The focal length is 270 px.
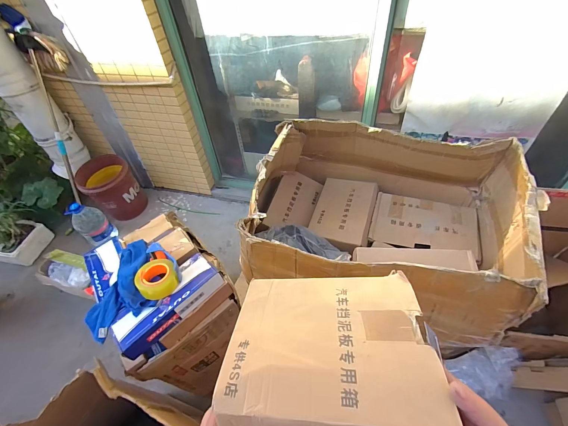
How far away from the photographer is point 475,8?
0.97m

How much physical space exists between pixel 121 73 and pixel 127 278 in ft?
3.78

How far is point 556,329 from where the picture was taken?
1.06 meters

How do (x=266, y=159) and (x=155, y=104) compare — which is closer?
(x=266, y=159)

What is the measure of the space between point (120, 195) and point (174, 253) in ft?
3.43

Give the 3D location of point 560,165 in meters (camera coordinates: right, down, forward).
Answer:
(1.296, -0.221, 1.281)

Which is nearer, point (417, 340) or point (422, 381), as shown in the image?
point (422, 381)

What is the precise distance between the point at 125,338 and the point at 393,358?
667 millimetres

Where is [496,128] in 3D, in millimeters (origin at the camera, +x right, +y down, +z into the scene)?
(935, -373, 1202)

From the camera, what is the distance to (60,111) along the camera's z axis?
158.9 cm

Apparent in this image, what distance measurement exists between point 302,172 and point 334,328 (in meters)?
0.87

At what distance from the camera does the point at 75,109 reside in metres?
1.67

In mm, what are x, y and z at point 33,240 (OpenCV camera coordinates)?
(-1456, 159, 1587)

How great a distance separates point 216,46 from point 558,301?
180.4 centimetres

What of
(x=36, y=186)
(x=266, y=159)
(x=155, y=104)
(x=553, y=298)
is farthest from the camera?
(x=36, y=186)

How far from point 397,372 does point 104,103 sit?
186.7cm

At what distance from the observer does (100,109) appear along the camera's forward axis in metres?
1.58

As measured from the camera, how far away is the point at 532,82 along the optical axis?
1067mm

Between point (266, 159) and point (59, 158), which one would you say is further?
point (59, 158)

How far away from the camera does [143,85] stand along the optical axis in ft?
4.60

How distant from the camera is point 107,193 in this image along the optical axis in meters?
1.67

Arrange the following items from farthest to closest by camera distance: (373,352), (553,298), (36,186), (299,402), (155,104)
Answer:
1. (36,186)
2. (155,104)
3. (553,298)
4. (373,352)
5. (299,402)

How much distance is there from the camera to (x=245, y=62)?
1325 mm
